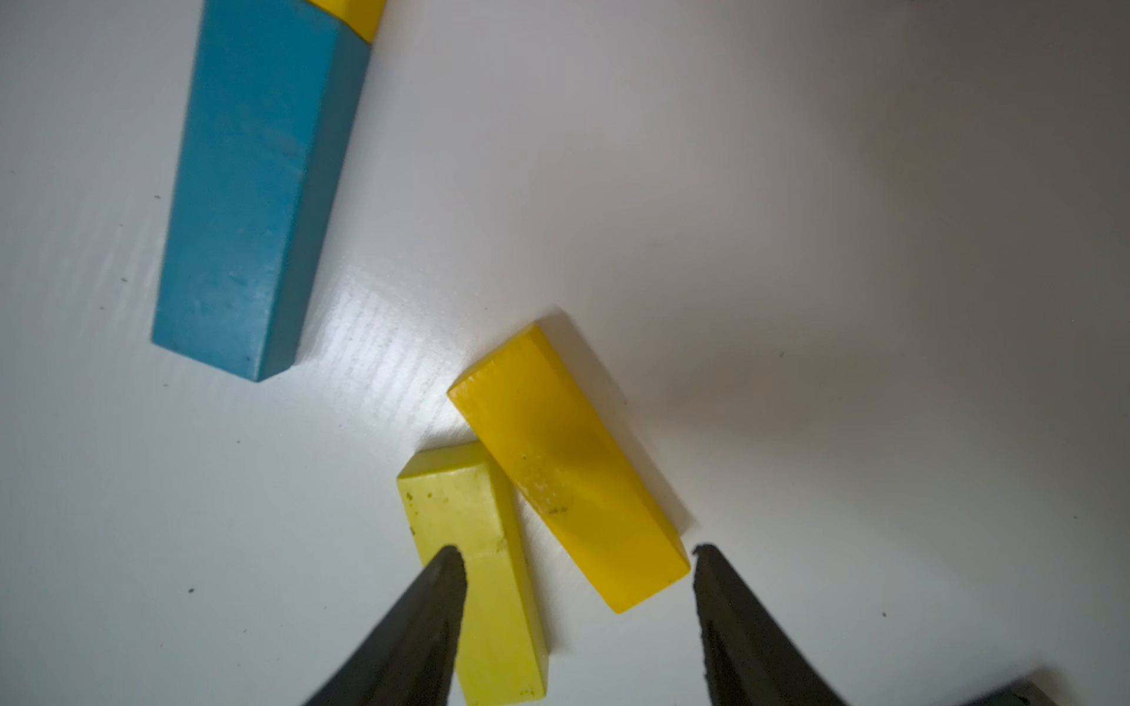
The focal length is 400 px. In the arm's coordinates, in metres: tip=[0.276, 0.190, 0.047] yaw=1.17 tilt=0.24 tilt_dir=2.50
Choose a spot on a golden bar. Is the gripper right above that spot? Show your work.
Golden bar: pixel (570, 482)
Where the gripper would land: (569, 501)
Gap right in the image ≈ 0.001 m
Gap up in the image ≈ 0.006 m
Image right, in the arm's axes = (cos(yaw), sin(yaw)) = (cos(1.17), sin(1.17)) = (0.390, 0.921)
Image up, in the arm's axes = (-sin(yaw), cos(yaw)) = (-0.921, 0.390)
Move = gap right · image right + gap up · image up = 0.001 · (0.390, 0.921) + 0.006 · (-0.921, 0.390) = (-0.005, 0.003) m
Goal = tip + move = (0.276, 0.190) + (-0.005, 0.003) = (0.271, 0.193) m
Length of the move = √((-0.005)² + 0.003²) = 0.006 m
Lined up (within 0.02 m)? 0.006 < 0.02, so yes
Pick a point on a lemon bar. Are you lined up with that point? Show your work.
Lemon bar: pixel (469, 519)
Where the gripper would land: (569, 501)
Gap right in the image ≈ -0.030 m
Gap up in the image ≈ -0.005 m
Image right, in the arm's axes = (cos(yaw), sin(yaw)) = (cos(1.17), sin(1.17)) = (0.390, 0.921)
Image up, in the arm's axes = (-sin(yaw), cos(yaw)) = (-0.921, 0.390)
Move = gap right · image right + gap up · image up = -0.030 · (0.390, 0.921) + (-0.005) · (-0.921, 0.390) = (-0.007, -0.030) m
Goal = tip + move = (0.276, 0.190) + (-0.007, -0.030) = (0.269, 0.160) m
Length of the move = √((-0.007)² + (-0.030)²) = 0.031 m
Lined up (within 0.02 m)? 0.031 ≥ 0.02, so no
